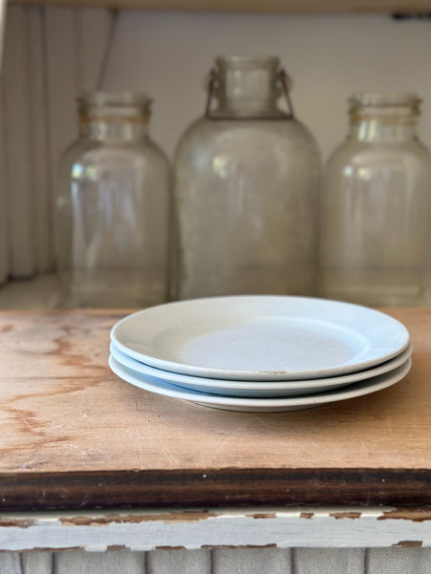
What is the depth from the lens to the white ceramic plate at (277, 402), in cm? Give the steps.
Edges: (110, 369), (409, 371)
Actual span parallel to the image plane ≈ 25.1 cm
Apparent span = √((409 − 110)² + (371 − 369)²) = 299 px
Focal length ≈ 690 px
Distance = focal length × actual span ÷ apparent span = 690 × 25.1 ÷ 299 = 57.9 cm
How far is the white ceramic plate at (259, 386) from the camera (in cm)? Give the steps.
Edges: (111, 360), (407, 360)
Actual span parallel to the image plane ≈ 24.2 cm
Apparent span = 407 − 111 = 296 px
Distance = focal length × actual span ÷ apparent span = 690 × 24.2 ÷ 296 = 56.4 cm
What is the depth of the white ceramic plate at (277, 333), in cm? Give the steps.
Edges: (110, 337), (409, 337)
Actual span parallel to the image plane ≈ 32.0 cm
Apparent span = 409 − 110 = 299 px
Distance = focal length × actual span ÷ apparent span = 690 × 32.0 ÷ 299 = 73.8 cm
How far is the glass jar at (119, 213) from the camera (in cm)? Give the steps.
Edges: (117, 92), (117, 308)
Actual span parallel to the image plane ≈ 33.9 cm
Apparent span = 308 − 92 = 216 px
Distance = focal length × actual span ÷ apparent span = 690 × 33.9 ÷ 216 = 108.3 cm
